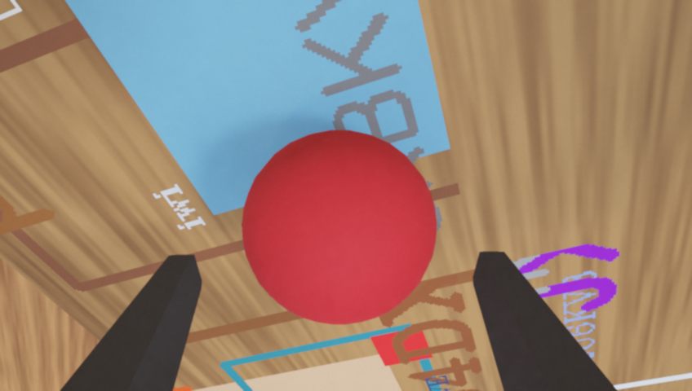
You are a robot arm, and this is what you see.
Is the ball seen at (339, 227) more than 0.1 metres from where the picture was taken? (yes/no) No
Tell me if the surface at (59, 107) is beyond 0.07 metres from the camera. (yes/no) Yes
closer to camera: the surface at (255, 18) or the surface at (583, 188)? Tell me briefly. The surface at (255, 18) sits closer.
